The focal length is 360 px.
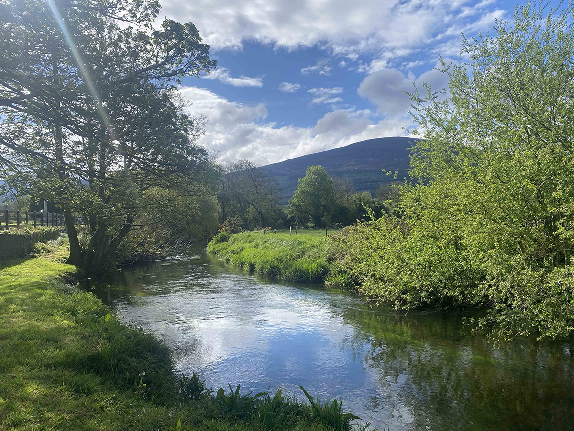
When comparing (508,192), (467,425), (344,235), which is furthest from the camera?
(344,235)

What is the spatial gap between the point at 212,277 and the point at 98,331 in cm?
1374

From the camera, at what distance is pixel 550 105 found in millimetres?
10234

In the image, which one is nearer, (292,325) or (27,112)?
(27,112)

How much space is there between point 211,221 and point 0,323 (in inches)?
1649

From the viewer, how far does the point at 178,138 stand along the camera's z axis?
11227 mm

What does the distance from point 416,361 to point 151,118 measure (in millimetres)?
9416

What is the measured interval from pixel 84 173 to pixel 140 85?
112 inches

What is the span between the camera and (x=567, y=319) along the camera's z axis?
7.99 m

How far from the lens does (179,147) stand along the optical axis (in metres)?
11.4

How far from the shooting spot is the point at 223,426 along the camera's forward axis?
15.2 feet

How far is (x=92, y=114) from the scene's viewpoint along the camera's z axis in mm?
8516

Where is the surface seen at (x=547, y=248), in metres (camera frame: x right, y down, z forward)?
(6.10, 0.78, 8.38)

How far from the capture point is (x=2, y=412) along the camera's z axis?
4.02 metres

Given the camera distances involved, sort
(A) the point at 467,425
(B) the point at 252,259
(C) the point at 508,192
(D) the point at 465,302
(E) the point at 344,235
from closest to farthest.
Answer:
(A) the point at 467,425
(C) the point at 508,192
(D) the point at 465,302
(E) the point at 344,235
(B) the point at 252,259

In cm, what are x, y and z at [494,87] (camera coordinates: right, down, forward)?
(677, -416, 1170)

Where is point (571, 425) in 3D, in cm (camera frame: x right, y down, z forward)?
(461, 340, 580)

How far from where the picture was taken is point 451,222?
10875 millimetres

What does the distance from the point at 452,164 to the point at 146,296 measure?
14159 mm

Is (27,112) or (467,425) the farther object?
(27,112)

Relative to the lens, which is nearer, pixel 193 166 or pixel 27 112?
pixel 27 112

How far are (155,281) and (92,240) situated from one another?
14.4 feet

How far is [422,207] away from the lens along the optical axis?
12328 mm
